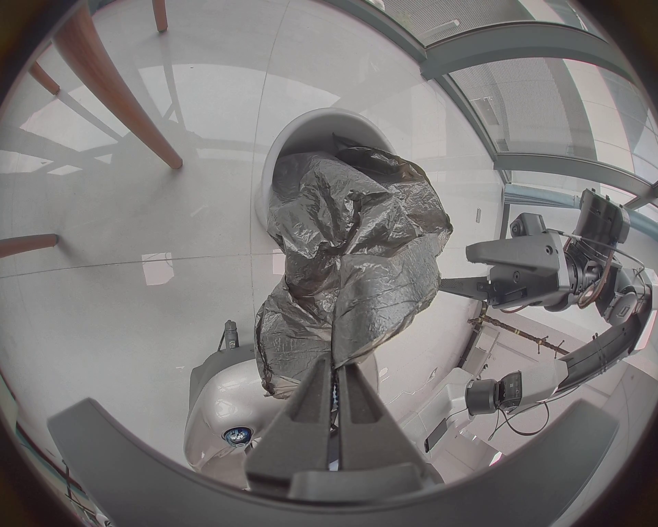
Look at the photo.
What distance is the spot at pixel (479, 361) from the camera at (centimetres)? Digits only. 209.7
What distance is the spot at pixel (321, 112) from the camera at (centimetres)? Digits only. 17.3
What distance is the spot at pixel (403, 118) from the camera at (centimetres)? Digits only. 51.6
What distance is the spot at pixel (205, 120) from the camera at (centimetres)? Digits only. 25.4
